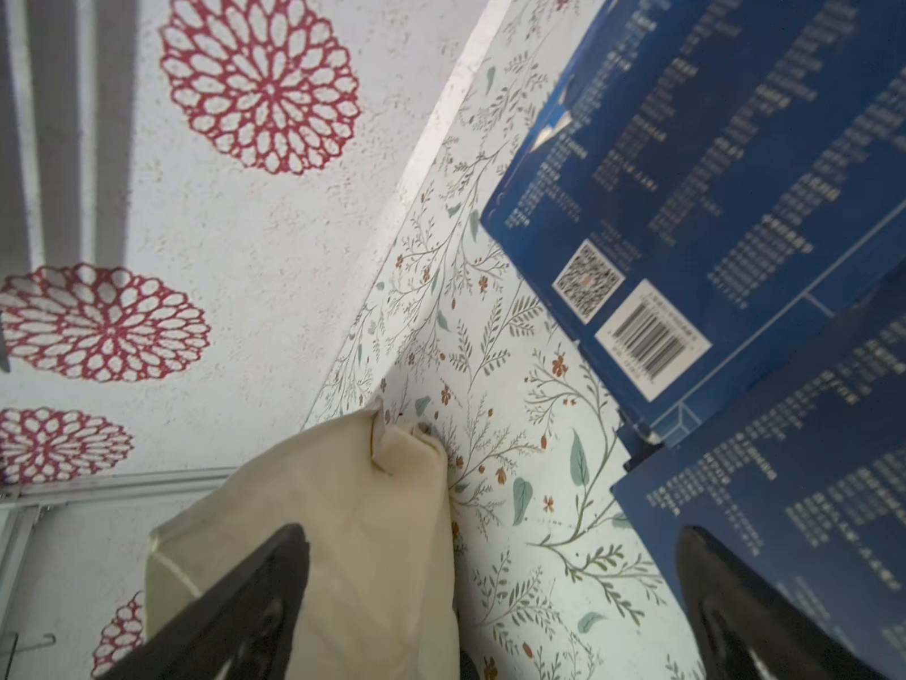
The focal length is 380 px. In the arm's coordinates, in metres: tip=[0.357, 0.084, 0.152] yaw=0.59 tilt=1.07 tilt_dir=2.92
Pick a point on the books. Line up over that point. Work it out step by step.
Books: at (749, 176)
Spot straight below the gripper: (676, 506)
Gap right in the picture ≈ 0.047 m
Gap up in the picture ≈ 0.104 m
Picture right, in the arm's axes = (cos(yaw), sin(yaw)) = (cos(0.59), sin(0.59)) = (0.831, 0.556)
Picture up, in the arm's axes = (-sin(yaw), cos(yaw)) = (-0.556, 0.831)
Move = gap right × picture right + gap up × picture up = 0.047 × (0.831, 0.556) + 0.104 × (-0.556, 0.831) = (-0.019, 0.113) m
New position = tip + move = (0.357, 0.084) + (-0.019, 0.113) = (0.338, 0.197) m
Length of the move = √((-0.019)² + 0.113²) = 0.115 m
Already lined up (within 0.02 m)? 0.115 ≥ 0.02, so no
